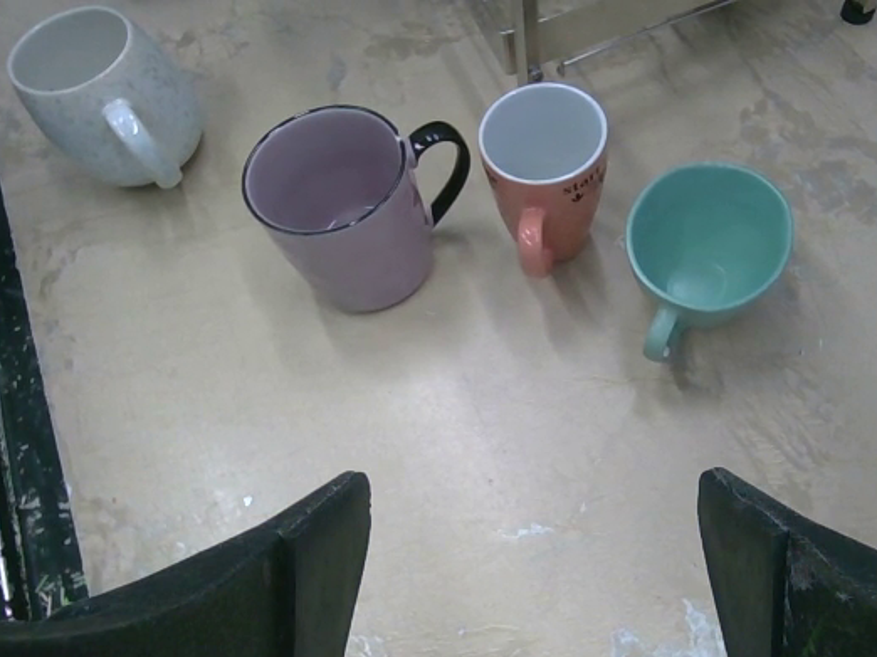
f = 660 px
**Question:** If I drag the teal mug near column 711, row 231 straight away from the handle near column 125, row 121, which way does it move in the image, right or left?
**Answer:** right

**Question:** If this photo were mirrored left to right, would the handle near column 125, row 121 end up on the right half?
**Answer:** yes

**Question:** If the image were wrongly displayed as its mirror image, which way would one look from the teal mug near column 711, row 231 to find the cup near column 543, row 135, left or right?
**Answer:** right

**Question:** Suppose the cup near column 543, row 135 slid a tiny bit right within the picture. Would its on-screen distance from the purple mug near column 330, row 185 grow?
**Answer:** yes

